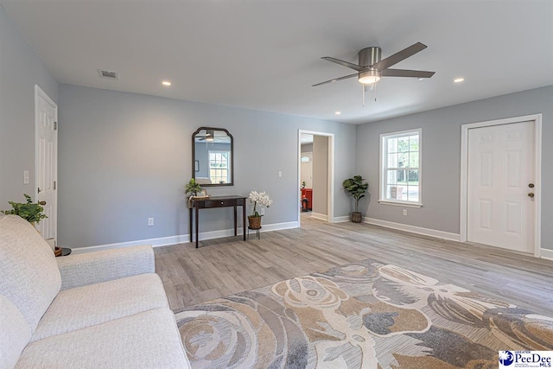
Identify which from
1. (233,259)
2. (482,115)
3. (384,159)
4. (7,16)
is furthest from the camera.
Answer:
(384,159)

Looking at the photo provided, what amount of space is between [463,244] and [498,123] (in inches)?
79.4

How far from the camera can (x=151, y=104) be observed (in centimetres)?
398

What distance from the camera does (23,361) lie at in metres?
0.92

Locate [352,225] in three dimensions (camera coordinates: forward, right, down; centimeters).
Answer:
(573, 173, 94)

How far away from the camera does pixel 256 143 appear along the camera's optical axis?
4.93 meters

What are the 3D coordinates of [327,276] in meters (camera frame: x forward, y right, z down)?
(2.83, 0.58, 1.04)

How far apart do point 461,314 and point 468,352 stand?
0.51m

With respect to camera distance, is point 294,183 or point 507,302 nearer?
point 507,302

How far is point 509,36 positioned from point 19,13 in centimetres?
408

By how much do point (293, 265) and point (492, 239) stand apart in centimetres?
343

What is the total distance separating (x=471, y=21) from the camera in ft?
6.69

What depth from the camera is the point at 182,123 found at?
4.24 m

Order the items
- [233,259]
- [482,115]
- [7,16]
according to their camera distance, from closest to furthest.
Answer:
[7,16] < [233,259] < [482,115]

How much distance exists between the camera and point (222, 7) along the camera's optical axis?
189 cm

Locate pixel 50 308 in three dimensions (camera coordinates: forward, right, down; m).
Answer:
(1.30, -1.17, 0.64)

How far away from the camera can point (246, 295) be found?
94.8 inches

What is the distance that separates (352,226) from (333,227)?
441 mm

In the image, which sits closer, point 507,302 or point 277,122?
point 507,302

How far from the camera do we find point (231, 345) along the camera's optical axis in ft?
5.61

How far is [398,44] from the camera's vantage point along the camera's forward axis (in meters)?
2.39

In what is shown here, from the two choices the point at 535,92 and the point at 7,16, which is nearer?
the point at 7,16

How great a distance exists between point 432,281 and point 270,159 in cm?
338
